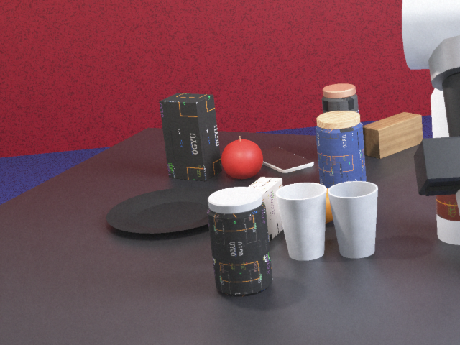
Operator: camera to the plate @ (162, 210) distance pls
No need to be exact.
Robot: ~2.0 m
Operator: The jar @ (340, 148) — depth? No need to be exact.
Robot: ~2.0 m
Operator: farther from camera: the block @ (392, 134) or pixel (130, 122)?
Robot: pixel (130, 122)
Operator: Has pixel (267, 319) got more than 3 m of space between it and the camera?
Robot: no
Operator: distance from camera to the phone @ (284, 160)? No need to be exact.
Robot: ~2.2 m
